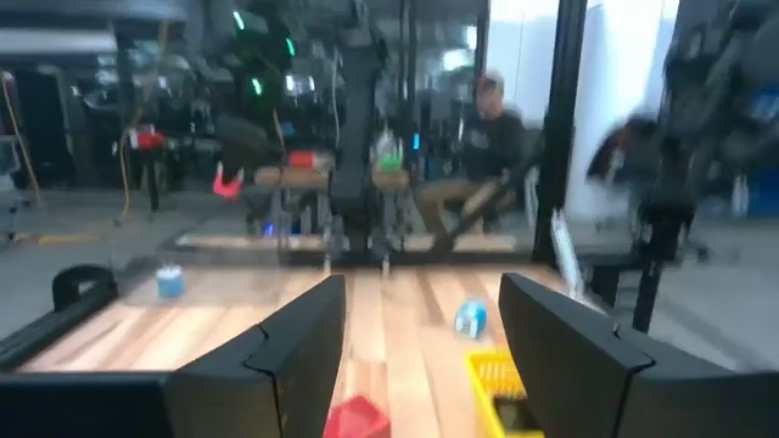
Prompt: Scanning the photo from top to bottom, do you reach the red block near (x=358, y=420) after the blue block near (x=471, y=314)? Answer in JSON.
Response: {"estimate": "yes"}

Prompt: A helper must lay a rope straight from the camera to one object. Which requires the longest rope, the blue block near (x=471, y=314) or the red block near (x=358, y=420)? Answer in JSON.
Response: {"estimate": "the blue block"}

Prompt: In a camera coordinate system whose z axis points into the scene, would the blue block near (x=471, y=314) sit at a lower z than the red block near (x=358, y=420)? Answer in JSON.
Response: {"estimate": "no"}

